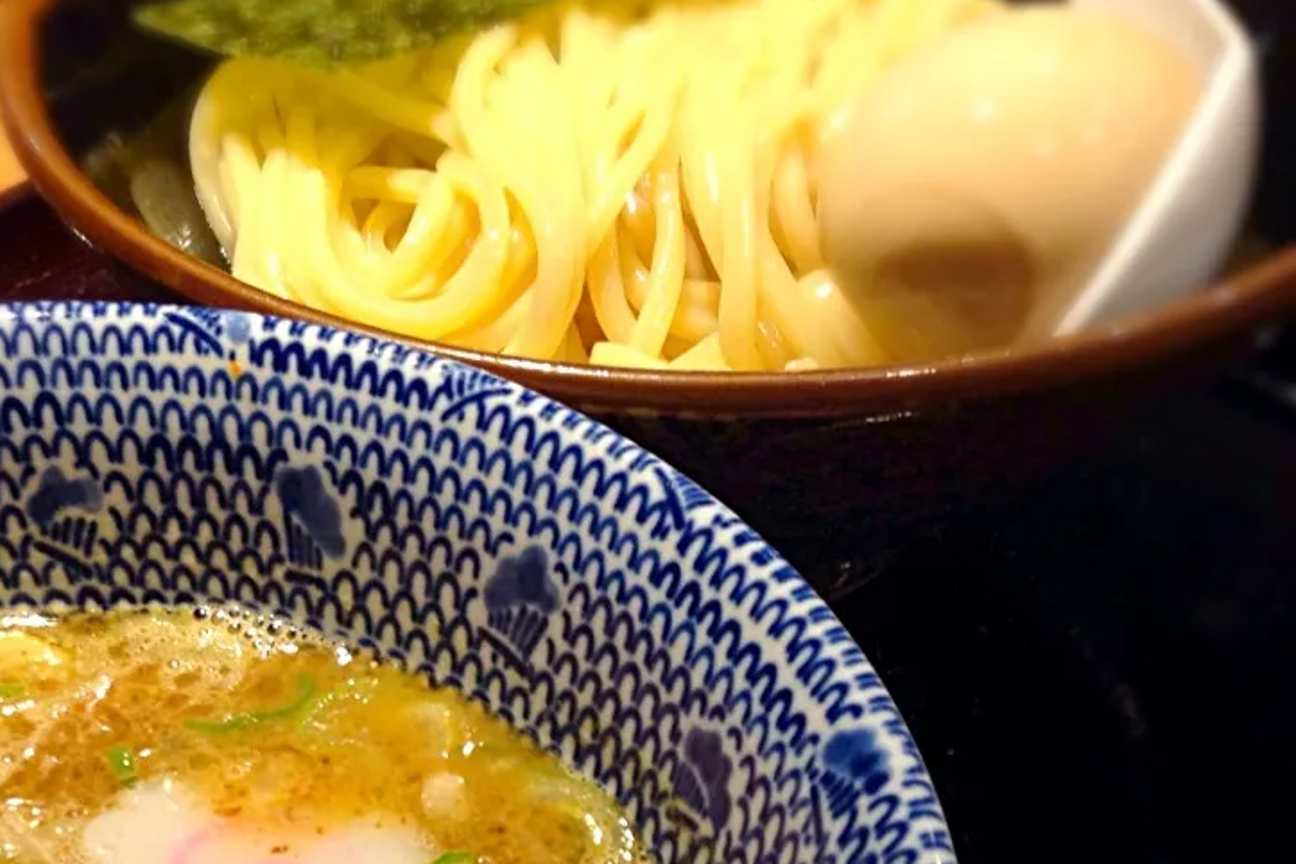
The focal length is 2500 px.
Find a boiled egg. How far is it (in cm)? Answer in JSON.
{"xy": [993, 176], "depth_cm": 28.9}
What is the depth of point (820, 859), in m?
0.211
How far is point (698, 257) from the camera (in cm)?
33.1
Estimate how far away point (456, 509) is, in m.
0.247
